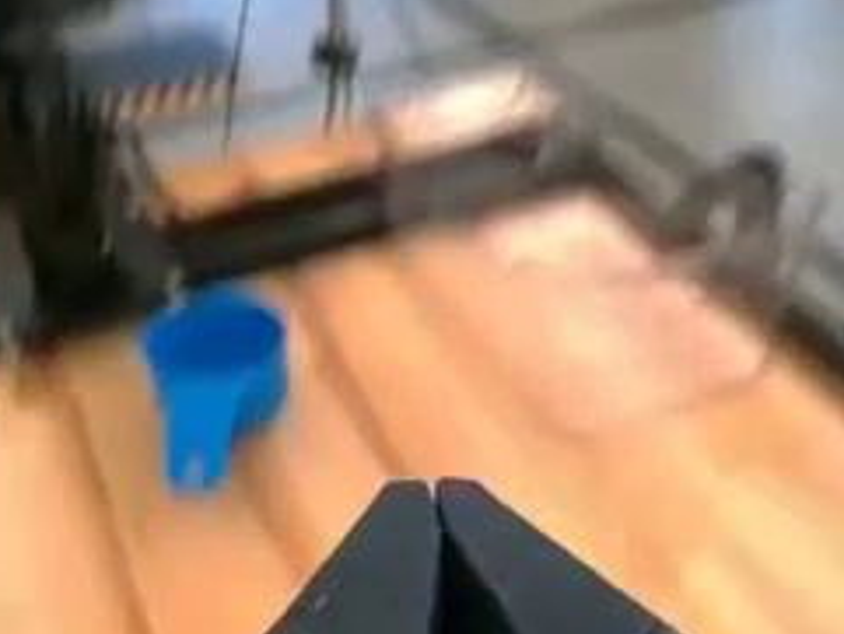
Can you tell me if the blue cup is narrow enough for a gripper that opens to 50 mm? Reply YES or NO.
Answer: NO
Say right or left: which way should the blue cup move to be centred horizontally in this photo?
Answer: Right
